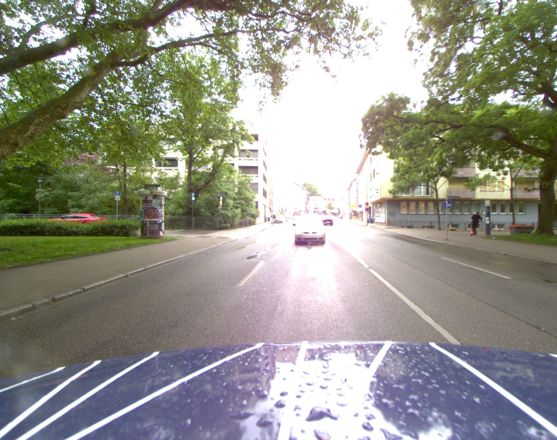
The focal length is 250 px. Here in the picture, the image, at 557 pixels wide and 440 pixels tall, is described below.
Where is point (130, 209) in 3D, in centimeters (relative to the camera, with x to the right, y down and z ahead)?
(-1857, -133, 3413)

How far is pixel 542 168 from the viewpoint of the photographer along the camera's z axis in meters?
14.0

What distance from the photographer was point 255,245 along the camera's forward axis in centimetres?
1418

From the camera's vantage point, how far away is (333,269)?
291 inches

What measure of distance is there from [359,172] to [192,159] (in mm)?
60080

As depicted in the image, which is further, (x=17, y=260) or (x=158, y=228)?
(x=158, y=228)

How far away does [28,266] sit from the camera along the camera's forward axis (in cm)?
794

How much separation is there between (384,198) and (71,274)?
32.1 m

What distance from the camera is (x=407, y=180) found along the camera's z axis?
22.1 m

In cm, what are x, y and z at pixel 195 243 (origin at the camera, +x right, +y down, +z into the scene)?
(-465, 136, 1499)

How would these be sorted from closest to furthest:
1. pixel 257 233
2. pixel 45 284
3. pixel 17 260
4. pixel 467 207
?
pixel 45 284
pixel 17 260
pixel 257 233
pixel 467 207

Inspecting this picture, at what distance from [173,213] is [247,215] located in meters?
15.8

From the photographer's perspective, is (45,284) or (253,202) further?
(253,202)

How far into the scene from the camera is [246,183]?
33.6 m

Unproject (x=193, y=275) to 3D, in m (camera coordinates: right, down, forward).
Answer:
(-2.40, 1.59, 7.56)

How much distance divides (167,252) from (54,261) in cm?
359

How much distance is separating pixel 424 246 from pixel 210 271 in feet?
35.7

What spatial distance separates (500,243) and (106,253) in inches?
753

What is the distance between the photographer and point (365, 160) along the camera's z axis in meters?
60.7

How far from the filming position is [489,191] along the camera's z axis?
3076 centimetres

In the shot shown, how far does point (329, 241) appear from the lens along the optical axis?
1522 centimetres

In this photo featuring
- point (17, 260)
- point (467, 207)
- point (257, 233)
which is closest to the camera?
point (17, 260)

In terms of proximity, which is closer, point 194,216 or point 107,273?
point 107,273
